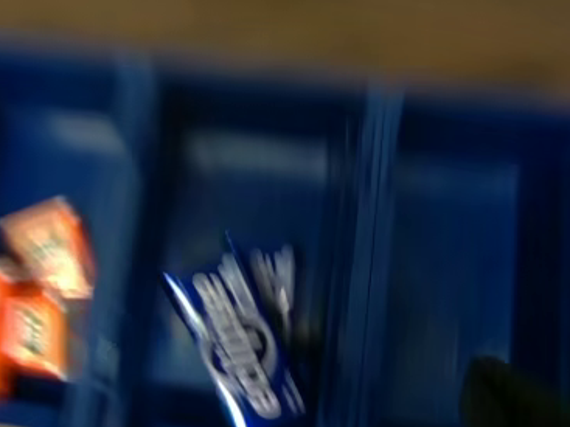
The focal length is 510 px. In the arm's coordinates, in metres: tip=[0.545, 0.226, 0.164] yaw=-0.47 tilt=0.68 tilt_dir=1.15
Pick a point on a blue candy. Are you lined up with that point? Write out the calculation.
Blue candy: pixel (239, 328)
Where the gripper would land if it went straight down: (241, 322)
Offset right in the image ~ -0.001 m
Offset up in the image ~ -0.003 m
Image right, in the arm's axes = (cos(yaw), sin(yaw)) = (cos(-0.47), sin(-0.47)) = (0.892, -0.453)
Image up, in the arm's axes = (-sin(yaw), cos(yaw)) = (0.453, 0.892)
Move = offset right * image right + offset up * image up = -0.001 * (0.892, -0.453) + (-0.003) * (0.453, 0.892) = (-0.002, -0.002) m
Target = tip + move = (0.545, 0.226) + (-0.002, -0.002) = (0.543, 0.224) m
Distance to move = sqrt((-0.002)**2 + (-0.002)**2) = 0.003 m
Lined up (within 0.02 m)? 0.003 < 0.02, so yes
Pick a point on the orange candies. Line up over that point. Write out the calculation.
Orange candies: pixel (8, 297)
Where the gripper would land if it went straight down: (241, 322)
Offset right in the image ~ -0.109 m
Offset up in the image ~ 0.007 m
Image right, in the arm's axes = (cos(yaw), sin(yaw)) = (cos(-0.47), sin(-0.47)) = (0.892, -0.453)
Image up, in the arm's axes = (-sin(yaw), cos(yaw)) = (0.453, 0.892)
Move = offset right * image right + offset up * image up = -0.109 * (0.892, -0.453) + 0.007 * (0.453, 0.892) = (-0.094, 0.056) m
Target = tip + move = (0.545, 0.226) + (-0.094, 0.056) = (0.451, 0.282) m
Distance to move = sqrt((-0.094)**2 + 0.056**2) = 0.109 m
Lined up to begin with (within 0.02 m)? 0.109 >= 0.02, so no
